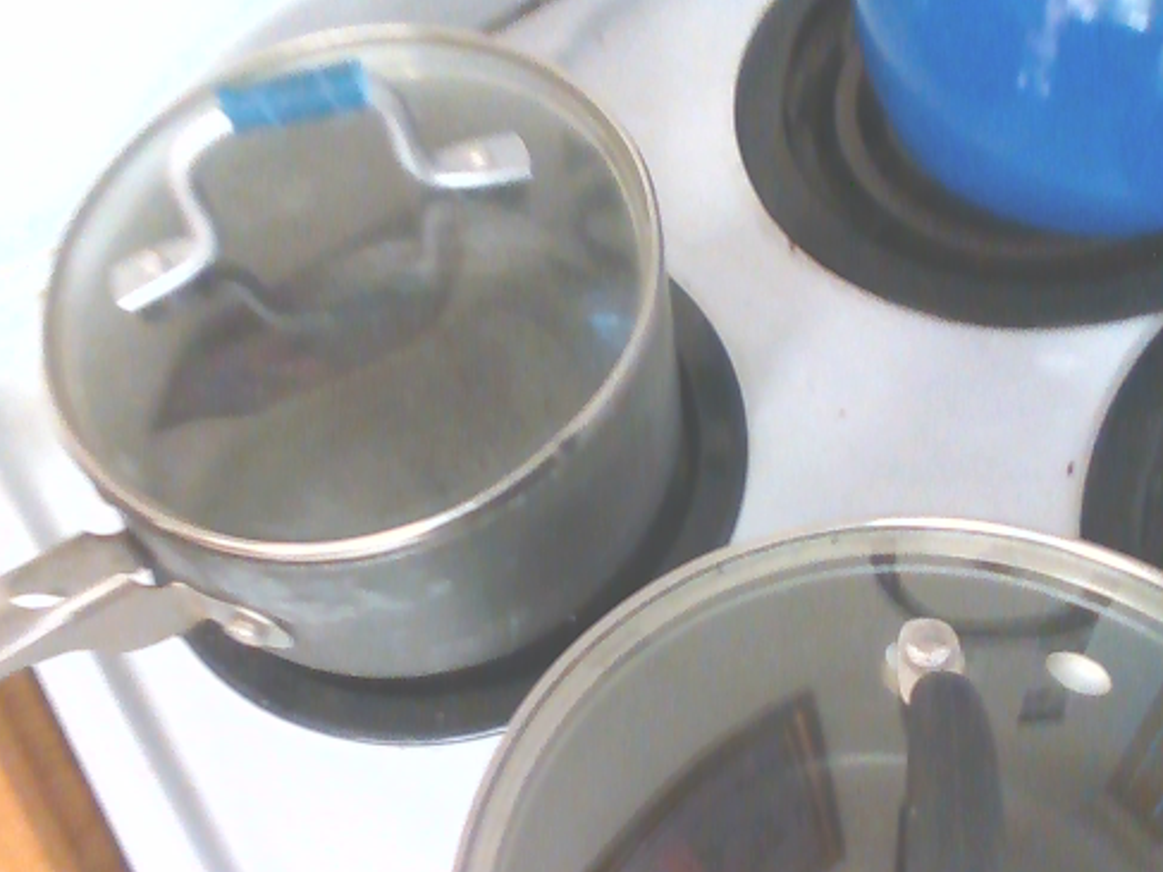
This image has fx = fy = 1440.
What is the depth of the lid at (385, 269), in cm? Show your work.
True span ≈ 15.3 cm
Opposite edges: (81, 453), (617, 131)
Span in the image = √((617 − 81)² + (453 − 131)²) = 625 px
Distance = focal length × true span ÷ span in the image = 1440 × 15.3 ÷ 625 = 35.3 cm
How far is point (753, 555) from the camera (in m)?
0.28
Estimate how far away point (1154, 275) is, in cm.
43.4
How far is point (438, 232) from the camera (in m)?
0.35
